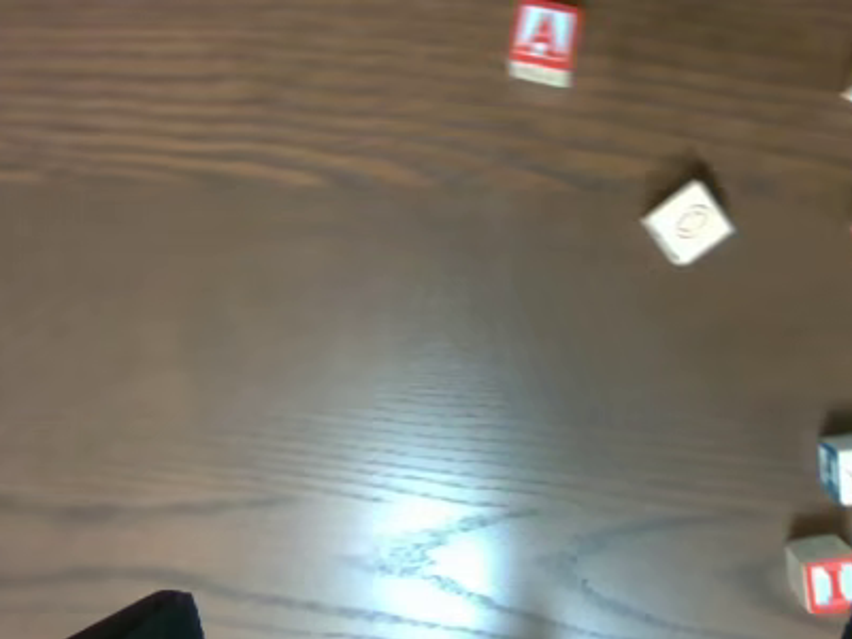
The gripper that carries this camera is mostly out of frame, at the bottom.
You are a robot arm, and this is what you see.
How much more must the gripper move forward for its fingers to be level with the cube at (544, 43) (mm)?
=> That'd be 301 mm.
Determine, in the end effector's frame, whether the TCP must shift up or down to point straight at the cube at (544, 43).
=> You'd move up.
